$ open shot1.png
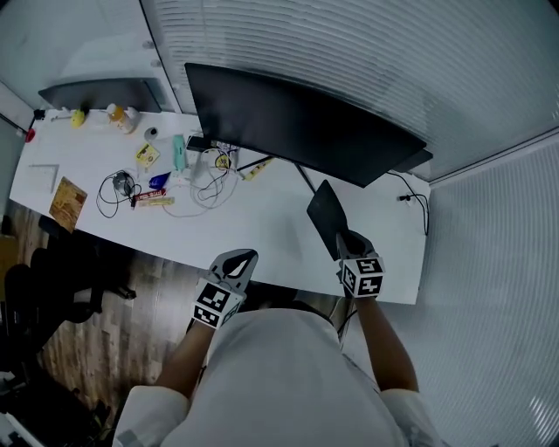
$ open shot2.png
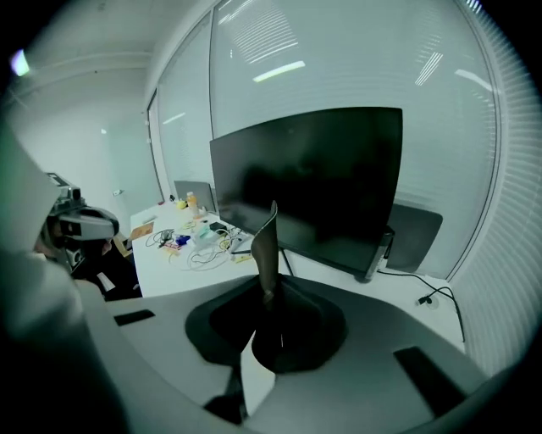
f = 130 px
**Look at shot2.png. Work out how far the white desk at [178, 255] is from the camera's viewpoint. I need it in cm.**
51.7

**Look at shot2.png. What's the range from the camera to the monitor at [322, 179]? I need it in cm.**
25.7

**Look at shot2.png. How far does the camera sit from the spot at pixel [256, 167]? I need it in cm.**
35.7

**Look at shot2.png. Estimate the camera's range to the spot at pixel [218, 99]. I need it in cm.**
53.5

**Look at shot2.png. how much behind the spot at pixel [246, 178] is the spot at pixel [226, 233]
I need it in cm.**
23.7

